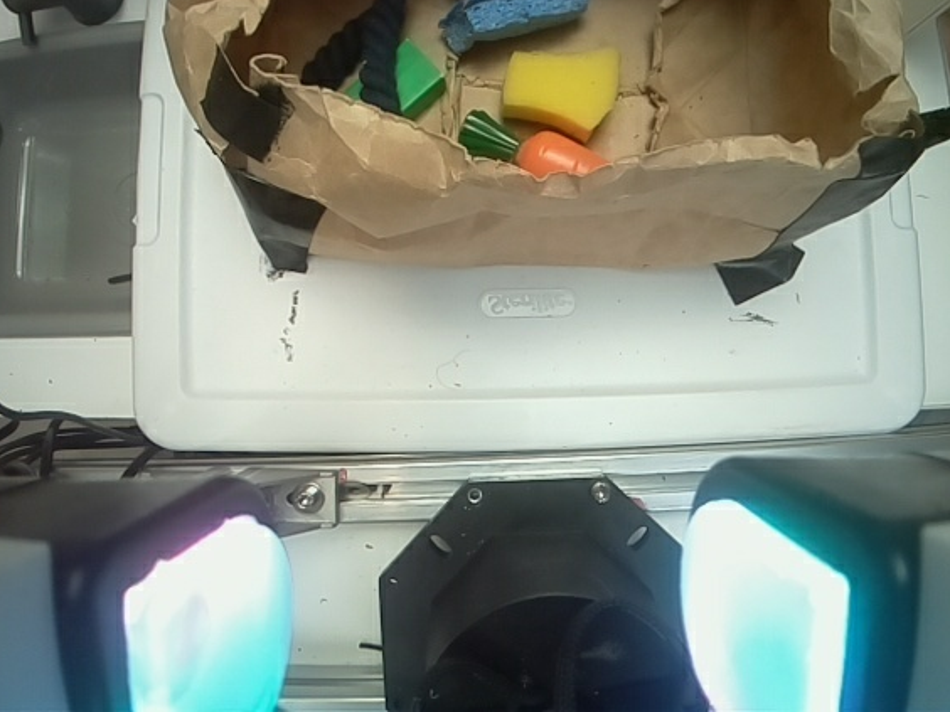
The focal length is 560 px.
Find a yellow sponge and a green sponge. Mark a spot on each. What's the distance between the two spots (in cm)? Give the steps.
Yellow sponge: pixel (563, 90), depth ≈ 26.0 cm
Green sponge: pixel (420, 81), depth ≈ 27.2 cm
Offset in the image plane ≈ 6.9 cm
Depth offset = 27.2 - 26.0 = 1.2 cm
Straight-line distance = sqrt(offset in the image plane^2 + depth offset^2) = sqrt(6.9^2 + 1.2^2) = 7.0 cm
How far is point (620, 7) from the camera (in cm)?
28.7
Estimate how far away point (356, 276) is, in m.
0.285
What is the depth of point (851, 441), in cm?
27.3
